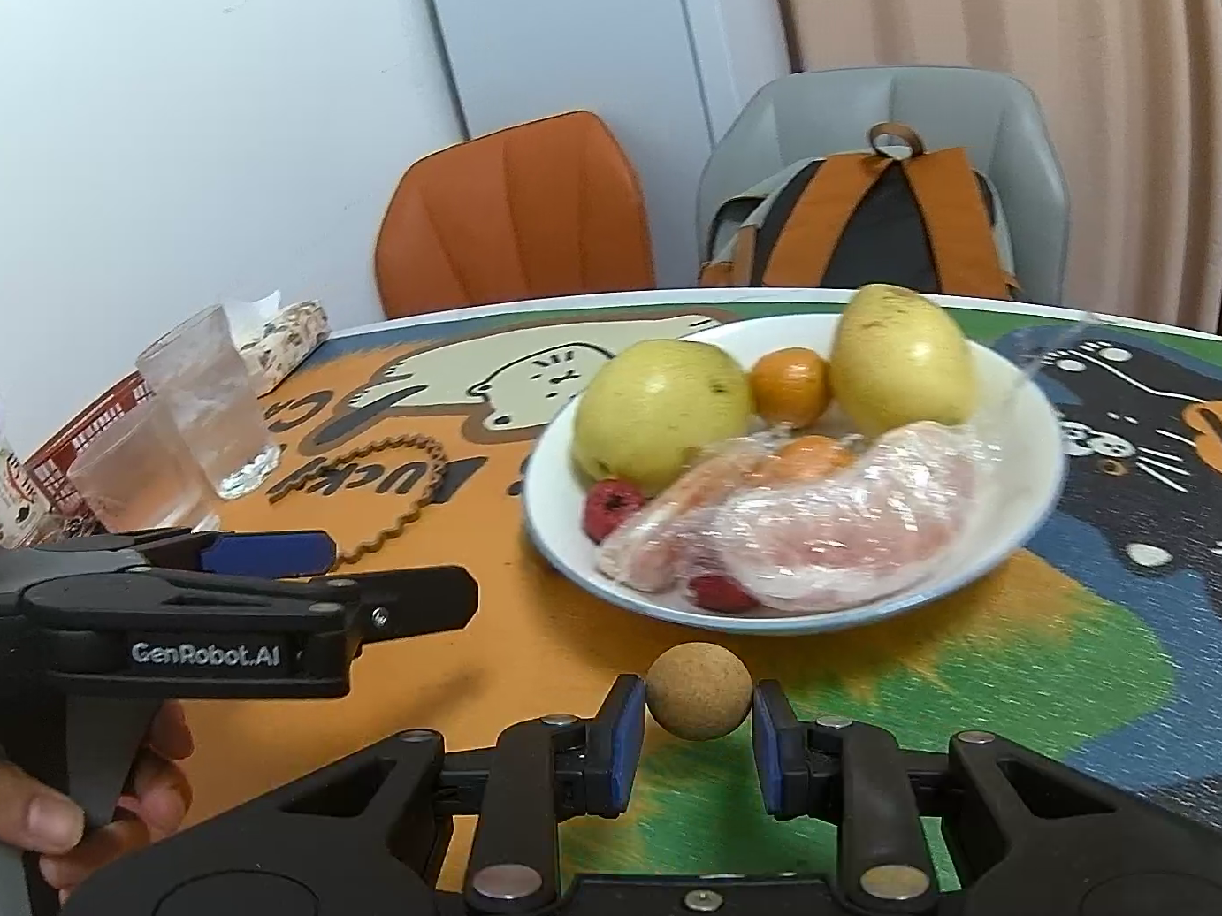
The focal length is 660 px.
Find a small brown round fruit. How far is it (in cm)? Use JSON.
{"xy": [695, 685], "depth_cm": 14.1}
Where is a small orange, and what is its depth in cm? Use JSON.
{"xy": [789, 382], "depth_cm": 27.9}
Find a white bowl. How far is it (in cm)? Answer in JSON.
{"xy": [1025, 486], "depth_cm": 20.3}
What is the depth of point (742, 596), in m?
0.20
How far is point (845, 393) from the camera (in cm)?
26.0
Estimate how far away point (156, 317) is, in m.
0.62
